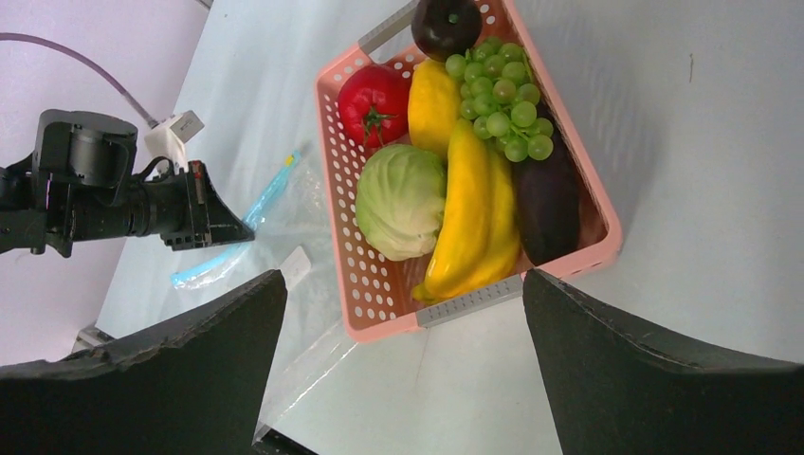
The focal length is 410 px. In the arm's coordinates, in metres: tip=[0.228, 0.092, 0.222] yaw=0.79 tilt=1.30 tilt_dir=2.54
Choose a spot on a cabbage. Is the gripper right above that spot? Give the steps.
Cabbage: pixel (403, 177)
Where the gripper would land: (552, 333)
Error right in the image ≈ -0.078 m
Error up in the image ≈ 0.117 m
Image right, in the arm's axes = (cos(yaw), sin(yaw)) = (cos(0.79), sin(0.79)) = (0.704, 0.710)
Image up, in the arm's axes = (-sin(yaw), cos(yaw)) = (-0.710, 0.704)
Move = error right × image right + error up × image up = -0.078 × (0.704, 0.710) + 0.117 × (-0.710, 0.704) = (-0.138, 0.027) m
Goal = tip + move = (0.228, 0.092) + (-0.138, 0.027) = (0.090, 0.119) m
Length of the move = √((-0.138)² + 0.027²) = 0.141 m
Lined up (within 0.02 m)? 0.141 ≥ 0.02, so no
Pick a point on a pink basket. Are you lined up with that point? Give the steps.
Pink basket: pixel (377, 288)
Where the gripper would land: (552, 333)
Error right in the image ≈ -0.138 m
Error up in the image ≈ 0.044 m
Image right, in the arm's axes = (cos(yaw), sin(yaw)) = (cos(0.79), sin(0.79)) = (0.704, 0.710)
Image up, in the arm's axes = (-sin(yaw), cos(yaw)) = (-0.710, 0.704)
Move = error right × image right + error up × image up = -0.138 × (0.704, 0.710) + 0.044 × (-0.710, 0.704) = (-0.128, -0.067) m
Goal = tip + move = (0.228, 0.092) + (-0.128, -0.067) = (0.100, 0.025) m
Length of the move = √((-0.128)² + (-0.067)²) = 0.144 m
Lined up (within 0.02 m)? 0.144 ≥ 0.02, so no
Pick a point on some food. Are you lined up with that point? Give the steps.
Food: pixel (375, 92)
Where the gripper would land: (552, 333)
Error right in the image ≈ -0.121 m
Error up in the image ≈ 0.230 m
Image right, in the arm's axes = (cos(yaw), sin(yaw)) = (cos(0.79), sin(0.79)) = (0.704, 0.710)
Image up, in the arm's axes = (-sin(yaw), cos(yaw)) = (-0.710, 0.704)
Move = error right × image right + error up × image up = -0.121 × (0.704, 0.710) + 0.230 × (-0.710, 0.704) = (-0.248, 0.076) m
Goal = tip + move = (0.228, 0.092) + (-0.248, 0.076) = (-0.020, 0.168) m
Length of the move = √((-0.248)² + 0.076²) = 0.259 m
Lined up (within 0.02 m)? 0.259 ≥ 0.02, so no
